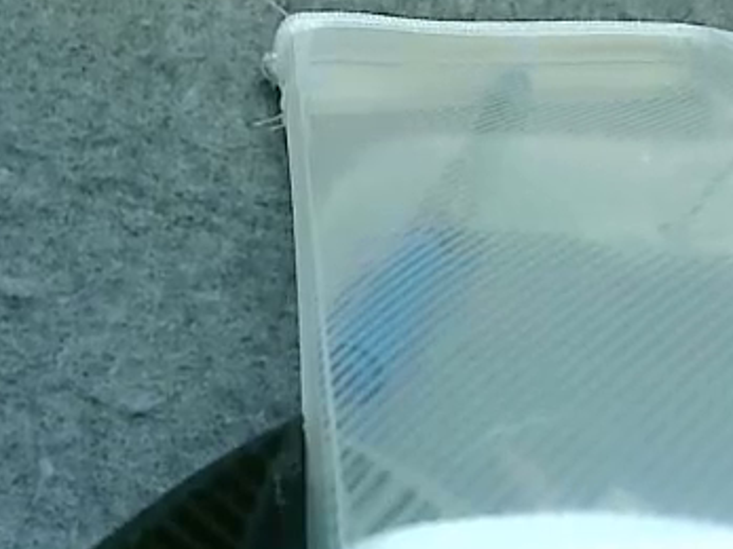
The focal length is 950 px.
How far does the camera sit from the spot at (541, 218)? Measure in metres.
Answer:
approximately 0.226 metres
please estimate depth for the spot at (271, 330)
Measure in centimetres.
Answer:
approximately 27.0 centimetres
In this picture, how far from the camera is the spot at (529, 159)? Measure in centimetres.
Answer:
approximately 24.2 centimetres
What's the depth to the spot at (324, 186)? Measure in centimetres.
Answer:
approximately 23.4 centimetres
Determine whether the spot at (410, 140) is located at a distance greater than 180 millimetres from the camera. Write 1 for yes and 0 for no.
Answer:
1
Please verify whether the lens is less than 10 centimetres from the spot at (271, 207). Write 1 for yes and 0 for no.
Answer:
0
